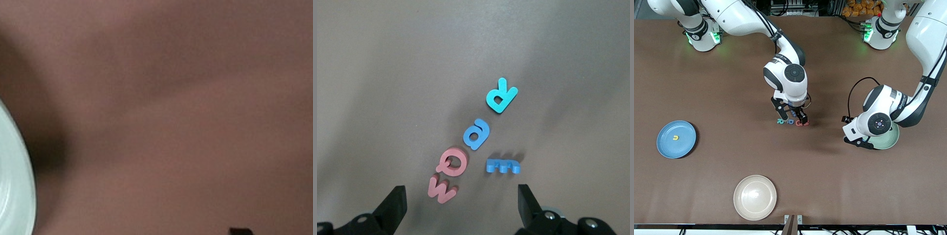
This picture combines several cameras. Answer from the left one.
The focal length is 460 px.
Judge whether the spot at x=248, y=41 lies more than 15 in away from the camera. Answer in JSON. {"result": false}
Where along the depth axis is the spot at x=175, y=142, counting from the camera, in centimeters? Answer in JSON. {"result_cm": 24.5}
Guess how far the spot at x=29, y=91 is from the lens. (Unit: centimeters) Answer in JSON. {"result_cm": 22.4}
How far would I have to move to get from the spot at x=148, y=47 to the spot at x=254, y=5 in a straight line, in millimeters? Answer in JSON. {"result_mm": 53}
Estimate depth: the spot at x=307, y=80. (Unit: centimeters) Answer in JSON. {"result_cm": 23.1}
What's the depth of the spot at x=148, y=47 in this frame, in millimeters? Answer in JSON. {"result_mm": 216}
